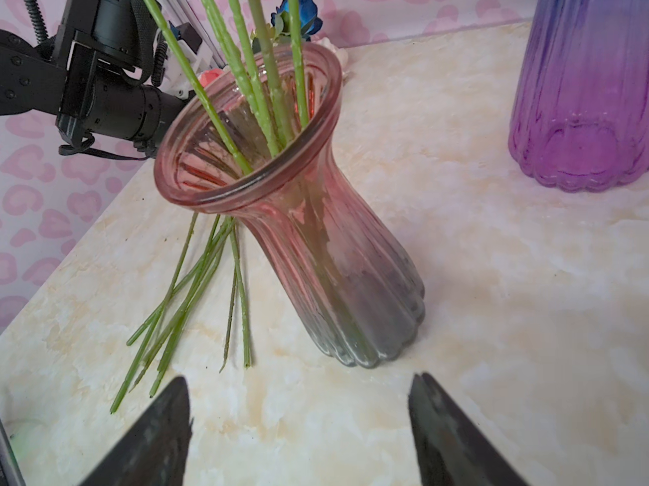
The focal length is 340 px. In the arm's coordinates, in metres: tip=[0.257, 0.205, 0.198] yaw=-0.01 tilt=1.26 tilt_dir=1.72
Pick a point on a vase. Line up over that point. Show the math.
Vase: at (601, 71)
Going straight down, the gripper lands at: (422, 474)
Error right in the image ≈ 0.174 m
Error up in the image ≈ 0.169 m
Image right, in the arm's axes = (cos(yaw), sin(yaw)) = (cos(-0.01), sin(-0.01)) = (1.000, -0.010)
Image up, in the arm's axes = (-sin(yaw), cos(yaw)) = (0.010, 1.000)
Move = error right × image right + error up × image up = 0.174 × (1.000, -0.010) + 0.169 × (0.010, 1.000) = (0.176, 0.167) m
Goal = tip + move = (0.257, 0.205) + (0.176, 0.167) = (0.433, 0.372) m
Length of the move = √(0.176² + 0.167²) = 0.243 m
Lined up to begin with (within 0.02 m)? 0.243 ≥ 0.02, so no
